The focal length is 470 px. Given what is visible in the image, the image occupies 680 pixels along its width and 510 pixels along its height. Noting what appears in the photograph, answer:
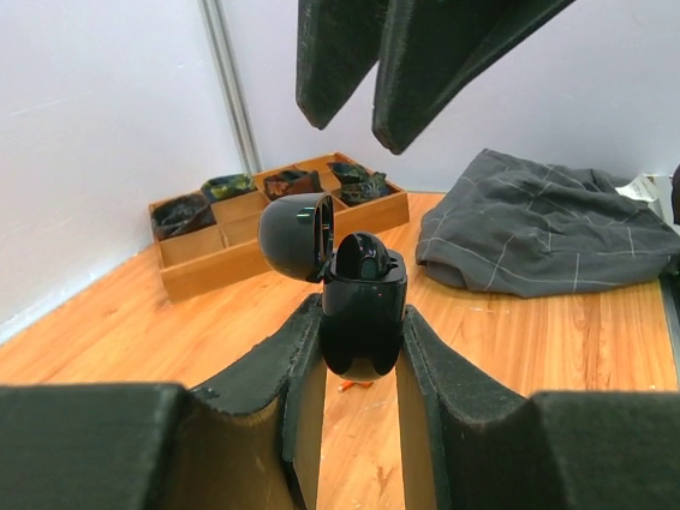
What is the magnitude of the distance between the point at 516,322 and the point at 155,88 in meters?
0.680

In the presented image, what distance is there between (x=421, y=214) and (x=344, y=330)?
2.045 feet

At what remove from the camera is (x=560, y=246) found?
518 millimetres

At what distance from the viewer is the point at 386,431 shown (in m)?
0.379

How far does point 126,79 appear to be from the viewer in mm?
741

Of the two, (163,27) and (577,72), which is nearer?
(577,72)

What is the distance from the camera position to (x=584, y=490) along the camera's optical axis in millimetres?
29

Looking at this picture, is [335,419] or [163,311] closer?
[335,419]

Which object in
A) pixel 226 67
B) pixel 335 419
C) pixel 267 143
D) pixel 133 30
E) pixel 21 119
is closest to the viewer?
pixel 335 419

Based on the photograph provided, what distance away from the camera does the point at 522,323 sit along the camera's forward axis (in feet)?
1.518

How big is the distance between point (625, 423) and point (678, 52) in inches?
30.85

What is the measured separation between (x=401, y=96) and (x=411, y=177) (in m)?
0.771

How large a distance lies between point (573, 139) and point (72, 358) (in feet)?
2.469

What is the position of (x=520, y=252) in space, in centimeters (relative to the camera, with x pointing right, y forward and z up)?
(20.0, 51.0, 0.3)

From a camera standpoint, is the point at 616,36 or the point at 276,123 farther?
the point at 276,123

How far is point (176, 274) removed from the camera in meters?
0.585

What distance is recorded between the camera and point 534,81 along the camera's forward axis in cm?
70.0

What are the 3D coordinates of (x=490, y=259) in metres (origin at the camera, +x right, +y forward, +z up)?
(0.166, 0.509, -0.005)

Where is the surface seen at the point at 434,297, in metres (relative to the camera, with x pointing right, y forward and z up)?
(0.107, 0.526, -0.047)

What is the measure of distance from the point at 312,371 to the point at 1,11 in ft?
2.307

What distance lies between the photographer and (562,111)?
70.3 centimetres

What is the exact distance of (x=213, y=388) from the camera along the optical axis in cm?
7.9

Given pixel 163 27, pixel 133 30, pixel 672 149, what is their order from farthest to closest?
1. pixel 163 27
2. pixel 133 30
3. pixel 672 149
